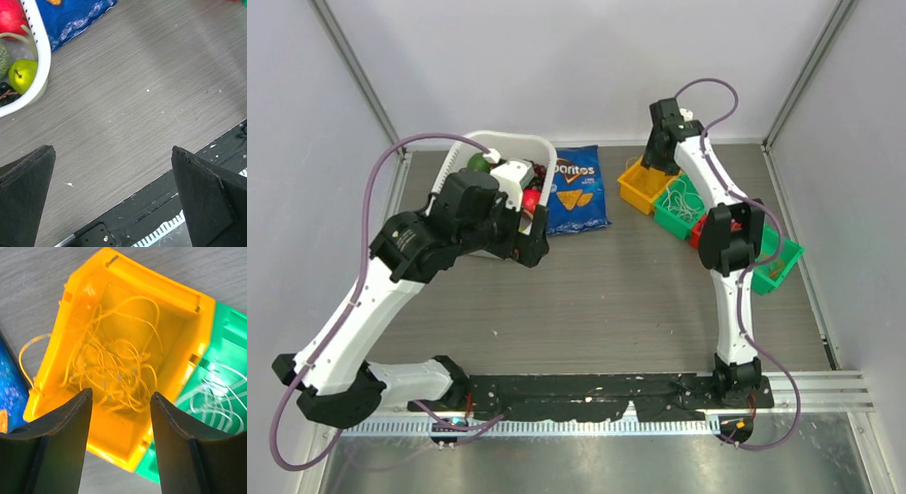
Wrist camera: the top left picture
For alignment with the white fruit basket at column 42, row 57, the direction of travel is left.
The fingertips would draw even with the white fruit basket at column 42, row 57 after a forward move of 18.7 cm.
